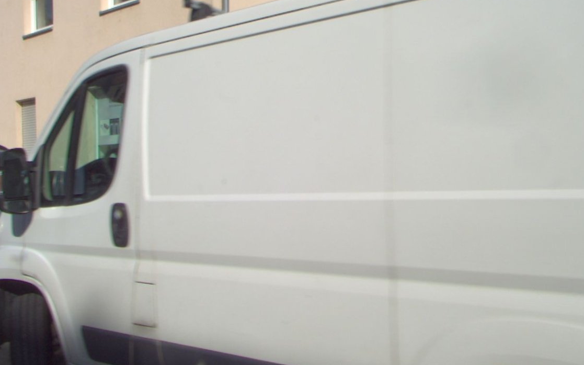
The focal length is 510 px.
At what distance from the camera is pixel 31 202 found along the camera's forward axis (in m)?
3.03

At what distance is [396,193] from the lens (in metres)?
1.91

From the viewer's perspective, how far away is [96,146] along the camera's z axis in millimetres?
2567

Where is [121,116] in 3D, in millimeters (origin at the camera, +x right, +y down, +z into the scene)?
(-897, -331, 2667)

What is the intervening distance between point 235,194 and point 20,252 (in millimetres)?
1710

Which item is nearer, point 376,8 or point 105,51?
point 376,8

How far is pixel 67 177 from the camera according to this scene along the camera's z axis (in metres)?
2.96

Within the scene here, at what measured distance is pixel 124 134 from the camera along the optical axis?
259 cm

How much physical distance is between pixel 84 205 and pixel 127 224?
42 cm

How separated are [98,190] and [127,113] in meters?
0.44

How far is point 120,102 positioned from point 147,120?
0.16 metres

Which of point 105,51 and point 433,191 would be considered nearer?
point 433,191

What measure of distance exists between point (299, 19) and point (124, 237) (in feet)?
4.46

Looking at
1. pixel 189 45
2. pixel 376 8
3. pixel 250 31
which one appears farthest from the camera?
pixel 189 45

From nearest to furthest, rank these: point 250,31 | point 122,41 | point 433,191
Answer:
point 433,191 → point 250,31 → point 122,41

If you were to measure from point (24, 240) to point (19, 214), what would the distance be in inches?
10.7

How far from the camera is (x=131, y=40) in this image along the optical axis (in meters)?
2.65

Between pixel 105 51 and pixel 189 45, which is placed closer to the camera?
pixel 189 45

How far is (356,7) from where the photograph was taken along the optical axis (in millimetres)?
1997

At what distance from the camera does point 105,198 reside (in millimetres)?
2692

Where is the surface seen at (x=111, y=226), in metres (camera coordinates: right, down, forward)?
(-0.95, 0.22, 2.68)

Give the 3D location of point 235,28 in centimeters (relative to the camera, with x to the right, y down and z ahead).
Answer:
(-25, -66, 228)

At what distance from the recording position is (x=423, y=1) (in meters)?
1.87
